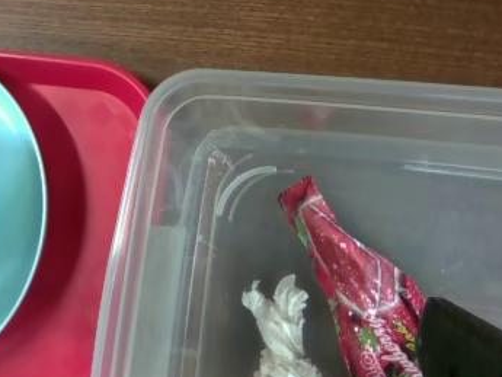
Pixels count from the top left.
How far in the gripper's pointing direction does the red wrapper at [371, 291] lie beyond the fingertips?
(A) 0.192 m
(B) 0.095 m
B
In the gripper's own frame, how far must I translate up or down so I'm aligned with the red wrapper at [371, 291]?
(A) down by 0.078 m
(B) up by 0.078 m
A
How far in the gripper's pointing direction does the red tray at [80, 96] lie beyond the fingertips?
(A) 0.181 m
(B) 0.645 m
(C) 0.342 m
A
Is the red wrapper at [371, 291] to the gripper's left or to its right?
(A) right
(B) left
A
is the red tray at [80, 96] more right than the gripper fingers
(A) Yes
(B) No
B
